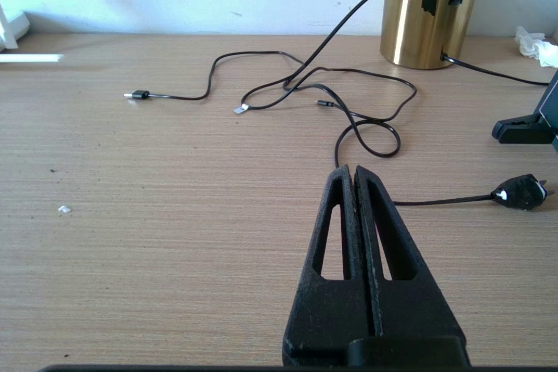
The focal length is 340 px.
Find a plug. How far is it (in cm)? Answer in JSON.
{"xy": [520, 194], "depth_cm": 30.6}
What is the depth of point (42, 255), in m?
0.281
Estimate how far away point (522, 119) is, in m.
0.372
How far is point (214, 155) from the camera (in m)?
0.364
